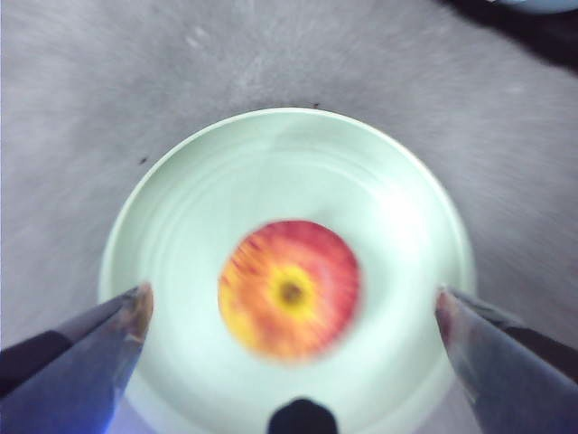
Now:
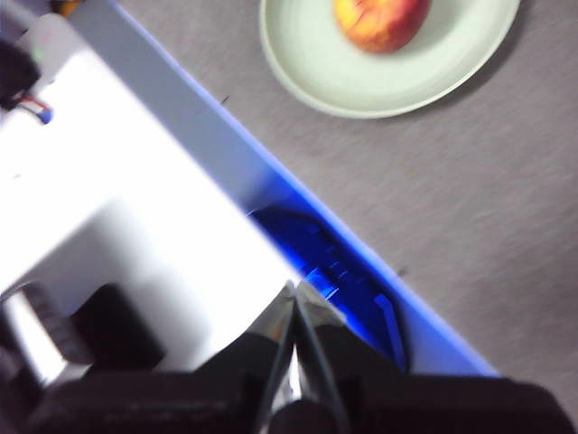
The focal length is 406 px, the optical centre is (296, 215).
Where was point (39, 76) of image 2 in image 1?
out of view
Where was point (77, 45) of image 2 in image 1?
out of view
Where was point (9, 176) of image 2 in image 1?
out of view
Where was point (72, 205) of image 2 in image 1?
out of view
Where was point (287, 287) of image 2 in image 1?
moved
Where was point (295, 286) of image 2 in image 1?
moved
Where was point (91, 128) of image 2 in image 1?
out of view
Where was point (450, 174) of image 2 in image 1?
out of view
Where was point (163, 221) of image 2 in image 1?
out of view
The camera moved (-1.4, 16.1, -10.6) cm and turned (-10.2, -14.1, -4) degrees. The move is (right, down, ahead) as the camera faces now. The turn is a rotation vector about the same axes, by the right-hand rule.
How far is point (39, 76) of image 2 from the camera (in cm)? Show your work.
In image 1: out of view, so can't triangulate
Depth by eye: about 43.3 cm
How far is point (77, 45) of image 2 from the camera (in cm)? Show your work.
In image 1: out of view, so can't triangulate
Depth by eye: about 42.8 cm
